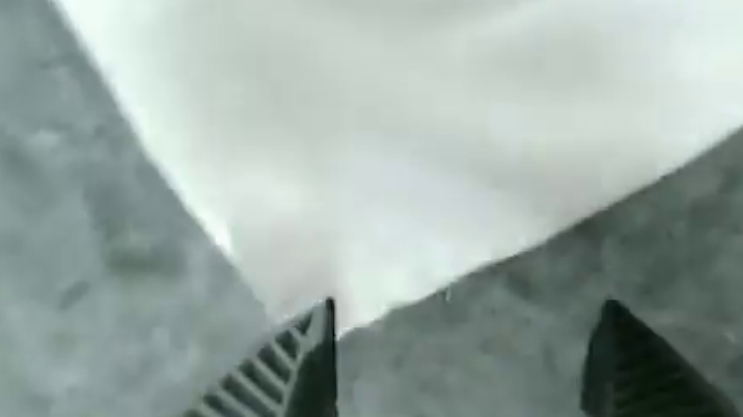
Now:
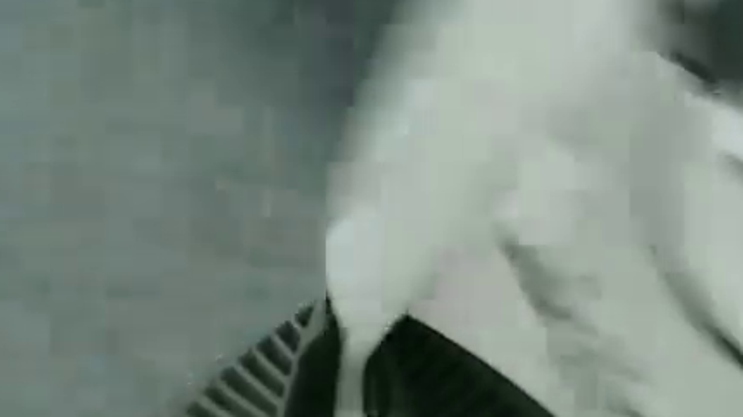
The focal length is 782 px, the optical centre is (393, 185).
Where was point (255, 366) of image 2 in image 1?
on the gripper
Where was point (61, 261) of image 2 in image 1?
out of view
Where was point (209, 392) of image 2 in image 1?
on the gripper
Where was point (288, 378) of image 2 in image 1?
on the gripper
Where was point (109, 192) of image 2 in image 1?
out of view
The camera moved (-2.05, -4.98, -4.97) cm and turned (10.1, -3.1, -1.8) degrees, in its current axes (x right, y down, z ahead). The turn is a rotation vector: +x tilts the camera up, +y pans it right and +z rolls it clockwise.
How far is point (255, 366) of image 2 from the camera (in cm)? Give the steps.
Match in image 1: it moves with the camera, so can't triangulate
Depth by eye ≈ 10.9 cm
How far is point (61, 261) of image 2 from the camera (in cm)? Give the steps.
Match in image 1: out of view, so can't triangulate
Depth by eye ≈ 18.5 cm
